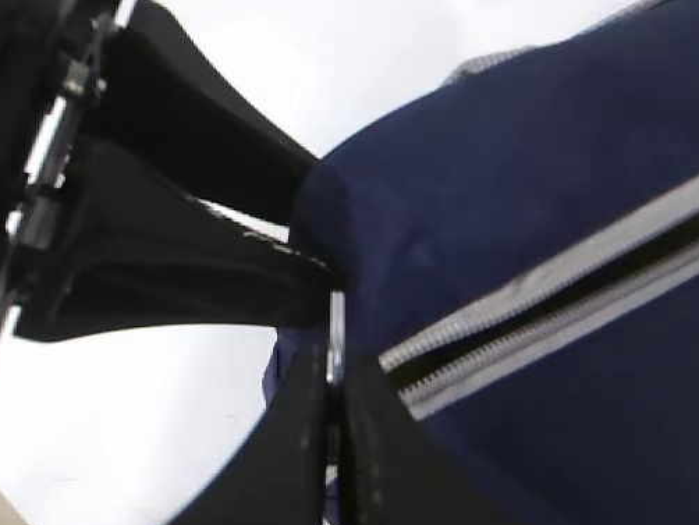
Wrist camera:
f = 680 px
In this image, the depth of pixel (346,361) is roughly 11.0 cm.
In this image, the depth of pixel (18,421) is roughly 43.9 cm.
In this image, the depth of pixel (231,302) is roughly 16.4 cm.
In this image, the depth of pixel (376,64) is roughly 49.6 cm.
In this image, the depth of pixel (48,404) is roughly 43.8 cm.
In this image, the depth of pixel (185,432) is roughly 40.6 cm.
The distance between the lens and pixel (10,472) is 42.3 cm.
